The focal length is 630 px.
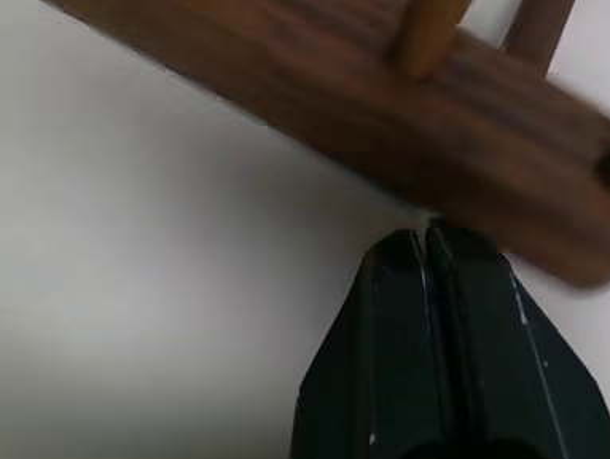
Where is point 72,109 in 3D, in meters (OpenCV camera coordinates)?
(-0.036, -0.019, 0.101)

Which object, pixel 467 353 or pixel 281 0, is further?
pixel 281 0

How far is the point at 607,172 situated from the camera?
9.1cm

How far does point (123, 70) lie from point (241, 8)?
0.077 ft

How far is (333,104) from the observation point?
9.4 centimetres

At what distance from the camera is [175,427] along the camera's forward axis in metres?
0.088

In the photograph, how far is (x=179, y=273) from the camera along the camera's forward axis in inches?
3.79

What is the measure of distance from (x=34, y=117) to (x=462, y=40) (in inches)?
2.67

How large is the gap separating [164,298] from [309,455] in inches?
1.69

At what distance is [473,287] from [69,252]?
0.193ft

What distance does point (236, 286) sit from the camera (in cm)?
9.6

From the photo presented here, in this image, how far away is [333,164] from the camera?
0.104 meters

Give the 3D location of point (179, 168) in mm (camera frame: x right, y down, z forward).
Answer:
(-19, -10, 100)

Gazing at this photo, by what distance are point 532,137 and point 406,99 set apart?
0.020 metres

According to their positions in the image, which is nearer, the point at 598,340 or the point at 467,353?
the point at 467,353

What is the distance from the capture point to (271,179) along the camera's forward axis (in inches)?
4.00

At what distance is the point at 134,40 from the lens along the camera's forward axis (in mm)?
106

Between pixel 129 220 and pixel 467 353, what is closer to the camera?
pixel 467 353

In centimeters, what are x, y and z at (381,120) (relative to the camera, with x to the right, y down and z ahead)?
(1.1, -1.6, 9.2)

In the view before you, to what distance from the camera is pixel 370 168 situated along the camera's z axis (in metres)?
0.102

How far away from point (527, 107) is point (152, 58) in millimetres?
62
